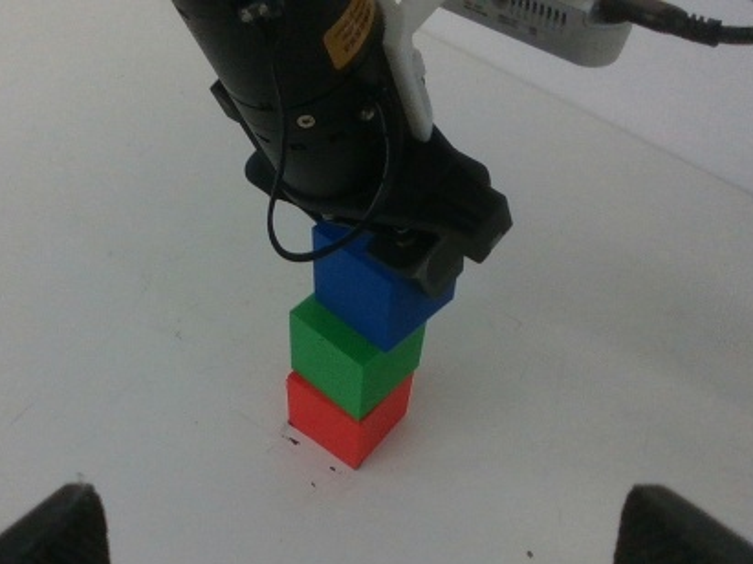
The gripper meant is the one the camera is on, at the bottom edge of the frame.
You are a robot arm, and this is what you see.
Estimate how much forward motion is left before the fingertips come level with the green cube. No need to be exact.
261 mm

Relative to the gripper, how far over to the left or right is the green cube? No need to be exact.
right by 13 mm

